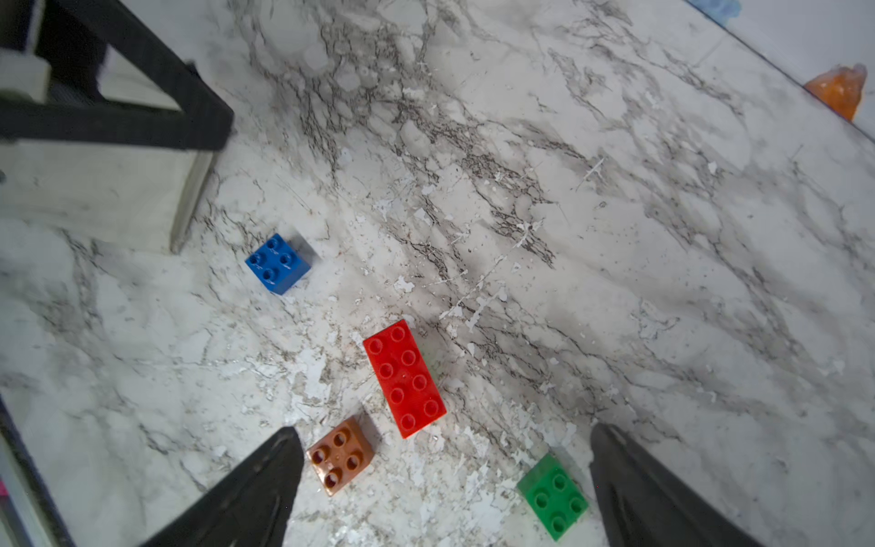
In reality, the longer red lego brick at pixel column 411, row 392 is 0.031 m wide.
Comparing the longer red lego brick at pixel column 411, row 392 with the blue brick at pixel column 275, row 263, the nearer to the camera is the longer red lego brick.
